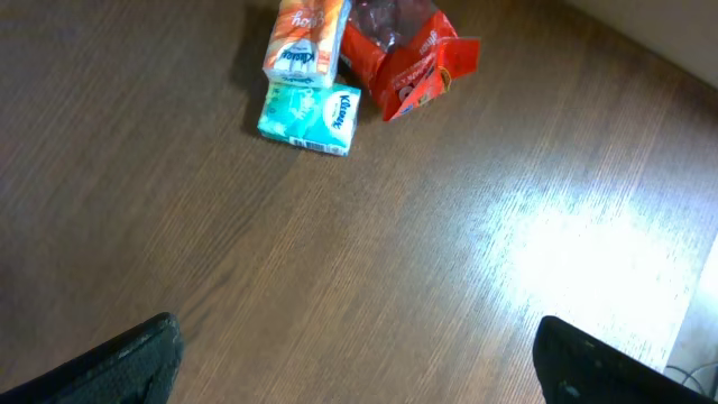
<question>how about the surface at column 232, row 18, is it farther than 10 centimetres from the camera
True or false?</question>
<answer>true</answer>
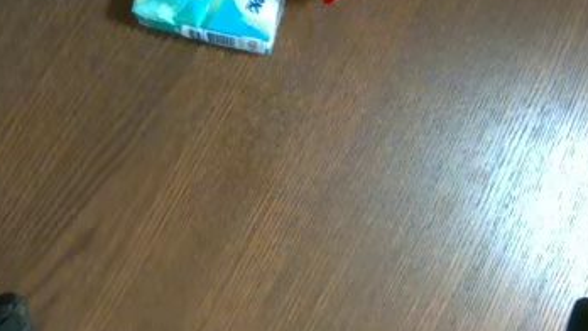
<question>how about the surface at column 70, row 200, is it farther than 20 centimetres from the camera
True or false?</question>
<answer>true</answer>
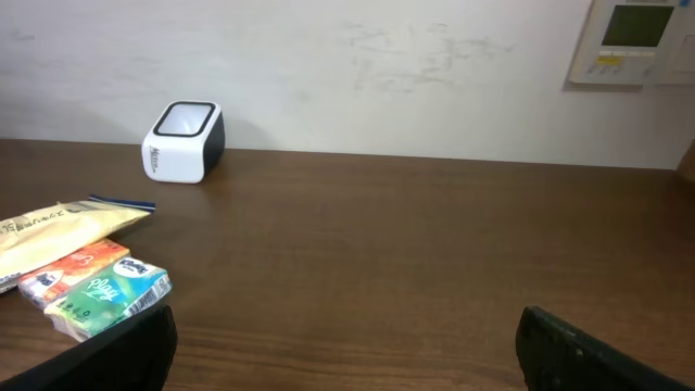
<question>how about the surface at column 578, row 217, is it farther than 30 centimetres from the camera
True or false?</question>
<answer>true</answer>
